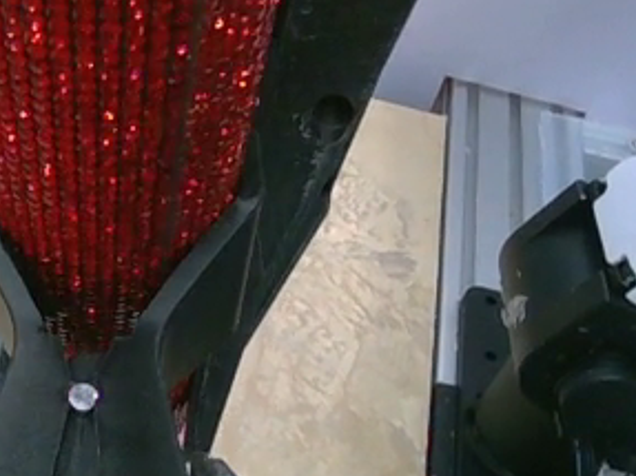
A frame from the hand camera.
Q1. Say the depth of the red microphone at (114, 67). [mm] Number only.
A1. 109

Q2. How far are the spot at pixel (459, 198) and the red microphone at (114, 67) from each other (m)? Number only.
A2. 0.543

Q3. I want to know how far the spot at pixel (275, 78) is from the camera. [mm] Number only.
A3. 183

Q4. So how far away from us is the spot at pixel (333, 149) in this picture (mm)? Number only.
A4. 191

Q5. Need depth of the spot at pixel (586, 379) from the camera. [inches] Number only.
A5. 15.8

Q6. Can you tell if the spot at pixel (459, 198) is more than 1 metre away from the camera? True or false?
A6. False

